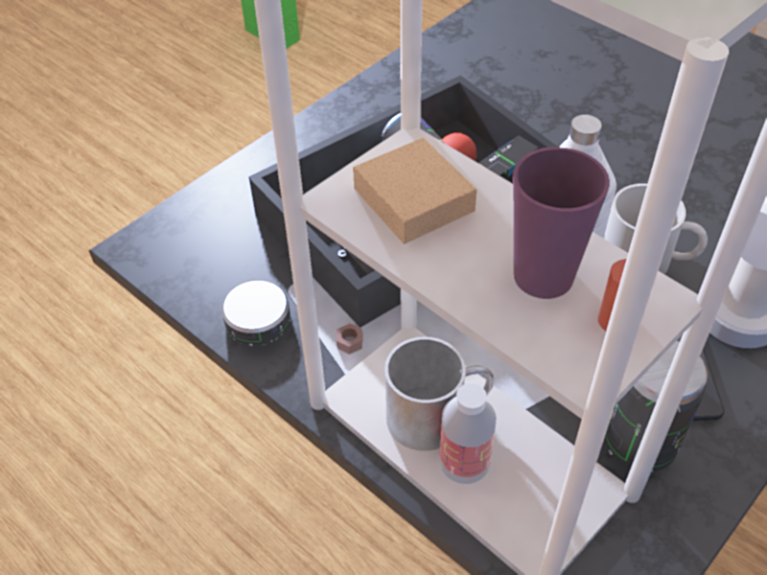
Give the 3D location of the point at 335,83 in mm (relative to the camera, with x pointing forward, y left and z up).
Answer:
(2770, 151, 635)

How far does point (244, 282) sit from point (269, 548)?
2.550 feet

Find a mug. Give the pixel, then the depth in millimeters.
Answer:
(426, 380), 1048 millimeters

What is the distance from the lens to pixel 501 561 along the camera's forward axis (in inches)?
36.70

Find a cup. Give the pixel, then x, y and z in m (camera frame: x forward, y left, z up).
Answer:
(551, 229), at (0.662, -0.125, 0.043)

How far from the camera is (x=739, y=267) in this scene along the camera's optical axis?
1061 mm

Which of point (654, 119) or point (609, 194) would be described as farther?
point (654, 119)

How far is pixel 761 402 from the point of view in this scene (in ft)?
3.47

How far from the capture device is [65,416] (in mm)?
1978

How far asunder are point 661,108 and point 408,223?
2.694ft

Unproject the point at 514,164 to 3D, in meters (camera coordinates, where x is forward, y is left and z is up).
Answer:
(1.206, -0.178, 0.167)

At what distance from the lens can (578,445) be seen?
679 mm

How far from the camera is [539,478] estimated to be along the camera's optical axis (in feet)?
3.22

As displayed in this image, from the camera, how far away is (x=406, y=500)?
0.98 m

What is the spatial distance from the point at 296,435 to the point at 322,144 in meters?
0.86

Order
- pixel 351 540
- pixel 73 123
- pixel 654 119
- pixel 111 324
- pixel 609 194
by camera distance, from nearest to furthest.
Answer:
pixel 609 194, pixel 654 119, pixel 351 540, pixel 111 324, pixel 73 123

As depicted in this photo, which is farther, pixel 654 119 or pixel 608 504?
pixel 654 119

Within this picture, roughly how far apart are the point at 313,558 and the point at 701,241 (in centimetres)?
101.0

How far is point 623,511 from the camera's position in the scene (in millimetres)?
967
